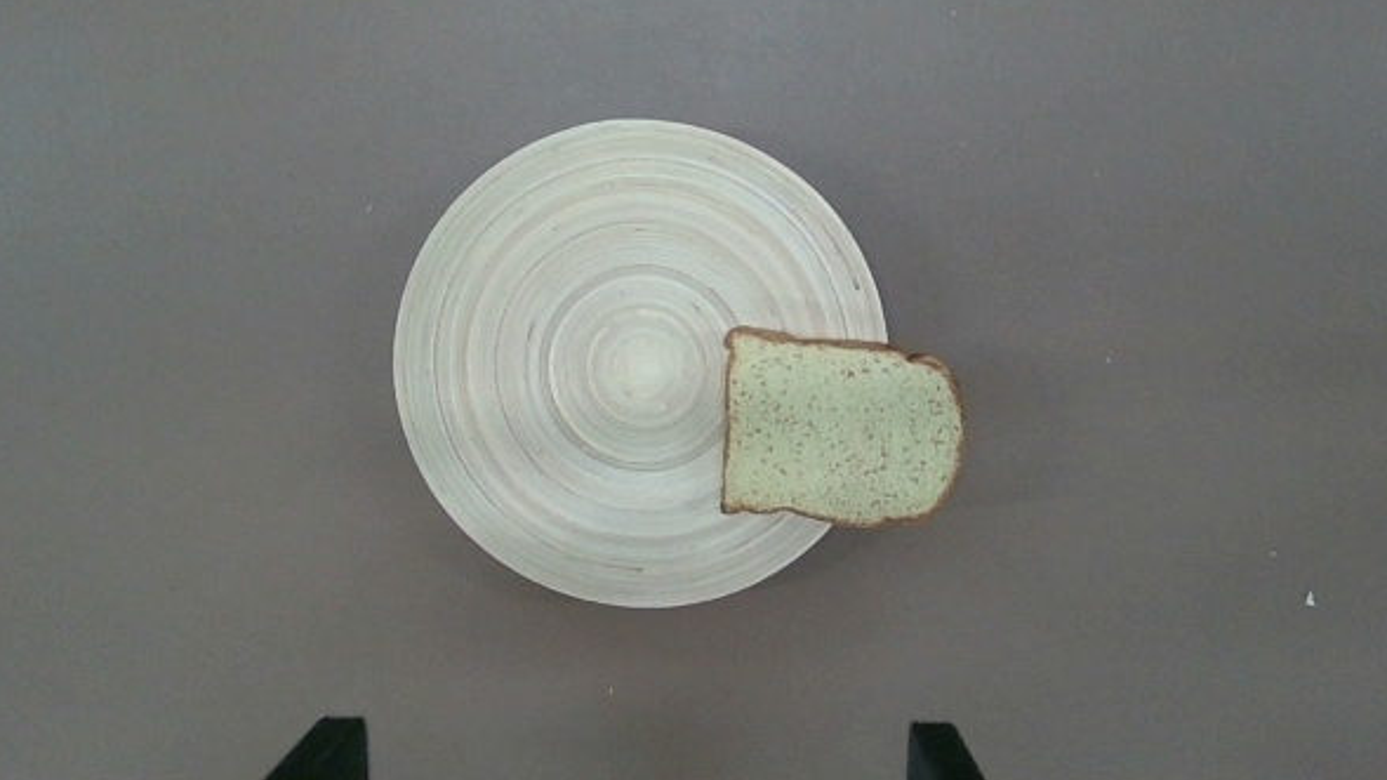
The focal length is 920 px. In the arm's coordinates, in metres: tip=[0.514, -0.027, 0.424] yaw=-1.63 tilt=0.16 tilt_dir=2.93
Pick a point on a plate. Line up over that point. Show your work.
Plate: at (580, 288)
Going straight down, the gripper lands at: (698, 331)
Gap right in the image: about -0.072 m
Gap up in the image: about 0.029 m
Image right, in the arm's axes = (cos(yaw), sin(yaw)) = (cos(-1.63), sin(-1.63)) = (-0.059, -0.998)
Image up, in the arm's axes = (-sin(yaw), cos(yaw)) = (0.998, -0.059)
Move = gap right * image right + gap up * image up = -0.072 * (-0.059, -0.998) + 0.029 * (0.998, -0.059) = (0.033, 0.070) m
Goal = tip + move = (0.514, -0.027) + (0.033, 0.070) = (0.547, 0.043) m
Length of the move = sqrt(0.033^2 + 0.070^2) = 0.077 m
Lined up to begin with (within 0.02 m)? 0.077 >= 0.02, so no
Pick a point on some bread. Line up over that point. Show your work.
Bread: at (846, 430)
Going straight down, the gripper lands at: (698, 331)
Gap right in the image: about 0.087 m
Gap up in the image: about -0.051 m
Image right, in the arm's axes = (cos(yaw), sin(yaw)) = (cos(-1.63), sin(-1.63)) = (-0.059, -0.998)
Image up, in the arm's axes = (-sin(yaw), cos(yaw)) = (0.998, -0.059)
Move = gap right * image right + gap up * image up = 0.087 * (-0.059, -0.998) + (-0.051) * (0.998, -0.059) = (-0.056, -0.084) m
Goal = tip + move = (0.514, -0.027) + (-0.056, -0.084) = (0.458, -0.111) m
Length of the move = sqrt((-0.056)^2 + (-0.084)^2) = 0.101 m
Lined up to begin with (within 0.02 m)? 0.101 >= 0.02, so no
